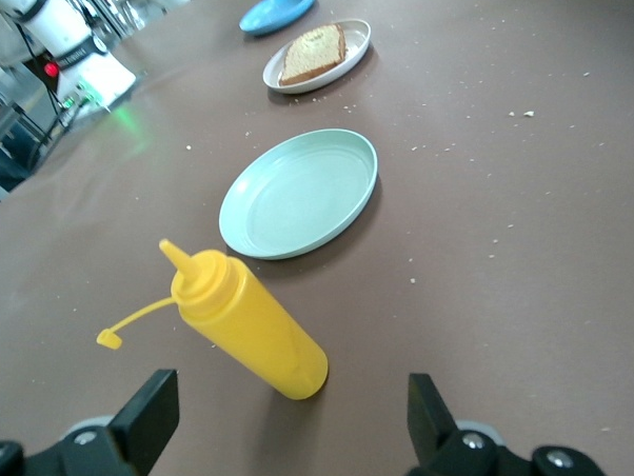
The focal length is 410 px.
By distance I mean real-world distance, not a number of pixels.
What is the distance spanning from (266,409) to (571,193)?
1.025ft

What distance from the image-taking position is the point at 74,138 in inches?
40.05

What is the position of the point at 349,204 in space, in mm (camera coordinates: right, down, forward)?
(34, -36, 435)

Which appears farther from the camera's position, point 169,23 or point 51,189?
point 169,23

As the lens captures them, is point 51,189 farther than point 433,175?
Yes

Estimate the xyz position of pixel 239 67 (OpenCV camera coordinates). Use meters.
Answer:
(-0.164, -0.361, 0.861)

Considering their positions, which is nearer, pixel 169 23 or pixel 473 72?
pixel 473 72

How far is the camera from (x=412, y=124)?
0.49 meters

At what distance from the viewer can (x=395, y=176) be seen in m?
0.45

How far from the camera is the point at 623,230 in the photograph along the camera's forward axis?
0.988ft

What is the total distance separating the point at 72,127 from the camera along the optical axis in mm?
1083

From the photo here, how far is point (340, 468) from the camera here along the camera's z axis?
0.920 feet

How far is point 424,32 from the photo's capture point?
0.63 meters

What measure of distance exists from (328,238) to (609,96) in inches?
12.20

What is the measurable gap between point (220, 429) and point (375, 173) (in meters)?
0.28

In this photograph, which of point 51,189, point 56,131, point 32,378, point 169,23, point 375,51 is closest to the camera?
point 32,378

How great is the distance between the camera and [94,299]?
536 mm

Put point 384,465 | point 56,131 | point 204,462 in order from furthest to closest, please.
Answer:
point 56,131 → point 204,462 → point 384,465

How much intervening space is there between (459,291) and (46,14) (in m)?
1.10

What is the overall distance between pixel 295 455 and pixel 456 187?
27.7 centimetres

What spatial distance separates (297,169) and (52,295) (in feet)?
1.30

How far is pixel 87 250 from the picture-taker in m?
0.63

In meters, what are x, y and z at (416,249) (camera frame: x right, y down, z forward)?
(0.091, 0.010, 0.371)
